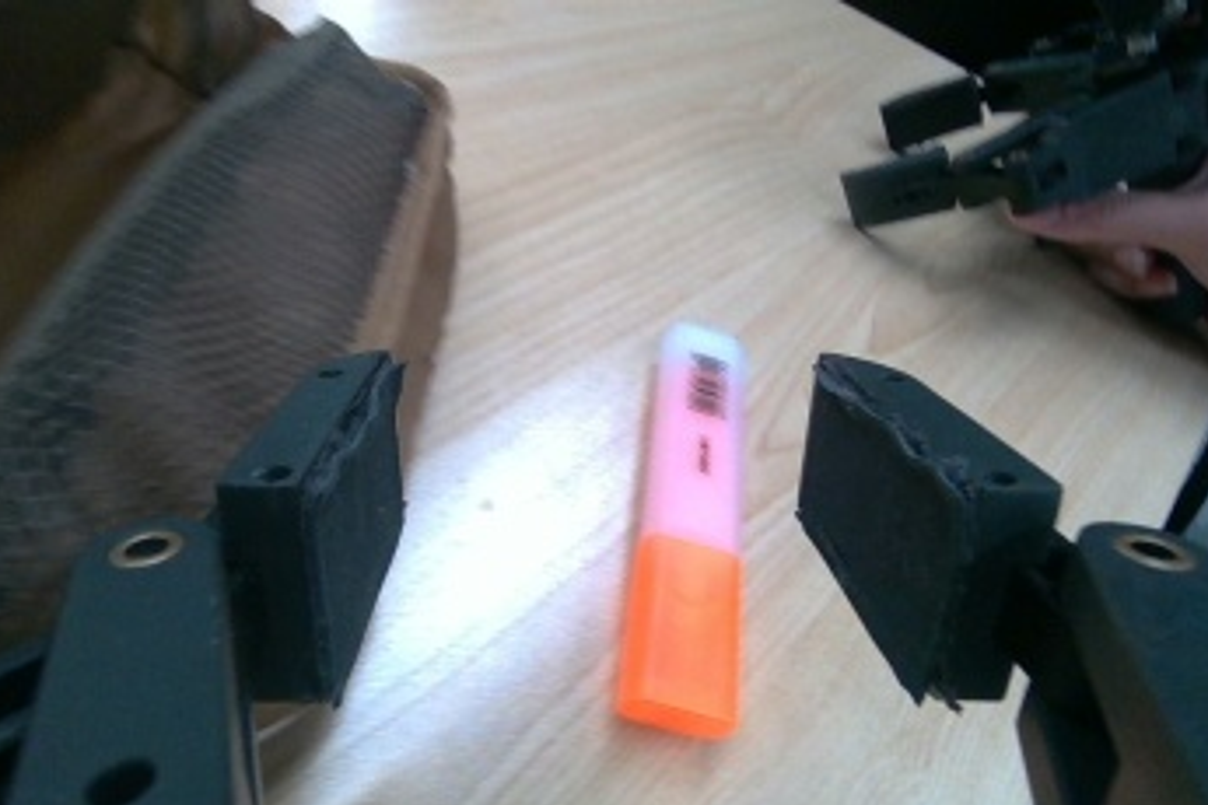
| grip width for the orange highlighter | 0.023 metres |
